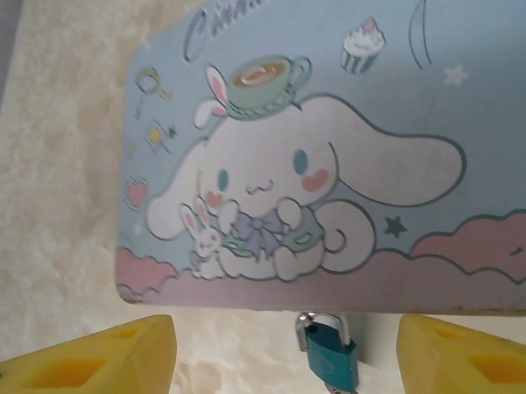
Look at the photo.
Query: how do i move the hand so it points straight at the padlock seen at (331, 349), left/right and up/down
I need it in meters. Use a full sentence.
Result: You point straight at the padlock seen at (331, 349) after moving 0.019 m to the right and 0.053 m down.
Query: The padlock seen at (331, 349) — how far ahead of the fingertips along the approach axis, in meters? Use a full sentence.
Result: Moving straight along its axis, the tool tip reaches the level of the padlock seen at (331, 349) after 0.041 m.
